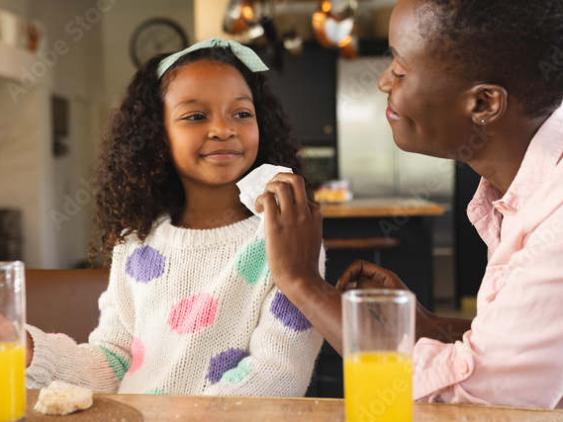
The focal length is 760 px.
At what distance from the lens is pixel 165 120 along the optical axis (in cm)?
159

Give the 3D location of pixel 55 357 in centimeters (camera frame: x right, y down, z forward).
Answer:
(-36, 23, 122)

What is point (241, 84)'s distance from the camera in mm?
1548

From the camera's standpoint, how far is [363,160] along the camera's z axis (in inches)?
263

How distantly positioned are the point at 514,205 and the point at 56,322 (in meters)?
0.91

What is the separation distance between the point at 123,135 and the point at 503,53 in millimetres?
889

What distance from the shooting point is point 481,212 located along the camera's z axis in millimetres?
1238

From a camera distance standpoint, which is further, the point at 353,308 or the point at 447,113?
the point at 447,113

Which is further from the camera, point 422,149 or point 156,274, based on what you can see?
point 156,274

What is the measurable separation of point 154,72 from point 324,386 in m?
1.80

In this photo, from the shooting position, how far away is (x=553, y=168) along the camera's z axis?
3.36ft

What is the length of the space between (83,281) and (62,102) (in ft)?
21.1

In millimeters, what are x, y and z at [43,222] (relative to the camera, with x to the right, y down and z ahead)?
(-2118, 106, 6878)

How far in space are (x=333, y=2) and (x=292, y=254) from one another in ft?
12.1

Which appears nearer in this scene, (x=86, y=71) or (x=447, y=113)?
(x=447, y=113)

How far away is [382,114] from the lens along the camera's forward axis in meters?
6.62

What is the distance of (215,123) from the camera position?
1482 mm

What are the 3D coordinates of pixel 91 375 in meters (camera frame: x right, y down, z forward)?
(-0.33, 0.28, 1.33)

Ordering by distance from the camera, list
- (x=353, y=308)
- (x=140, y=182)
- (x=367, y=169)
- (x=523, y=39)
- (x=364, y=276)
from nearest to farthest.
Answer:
(x=353, y=308)
(x=523, y=39)
(x=364, y=276)
(x=140, y=182)
(x=367, y=169)

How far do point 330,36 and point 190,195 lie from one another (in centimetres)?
332

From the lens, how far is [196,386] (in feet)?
4.44

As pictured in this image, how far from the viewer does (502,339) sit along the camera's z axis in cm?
88

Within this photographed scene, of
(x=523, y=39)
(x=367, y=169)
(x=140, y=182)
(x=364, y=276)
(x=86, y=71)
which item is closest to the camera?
(x=523, y=39)
